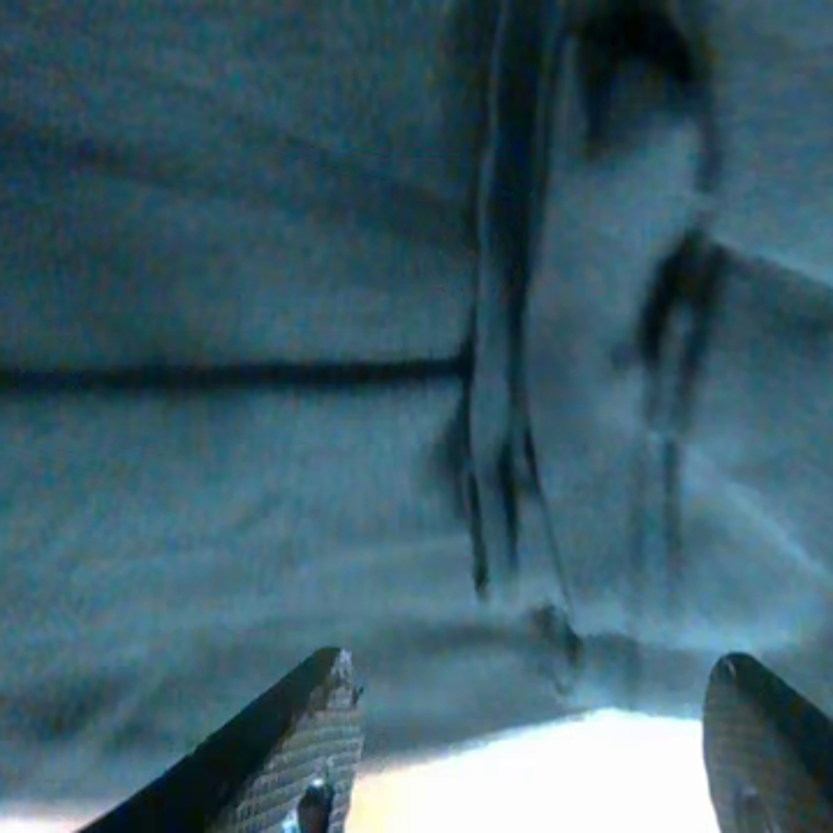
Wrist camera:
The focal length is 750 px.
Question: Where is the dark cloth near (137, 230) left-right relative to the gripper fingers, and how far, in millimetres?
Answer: Left 53 mm.

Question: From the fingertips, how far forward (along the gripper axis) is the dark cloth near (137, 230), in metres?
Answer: ~0.029 m.

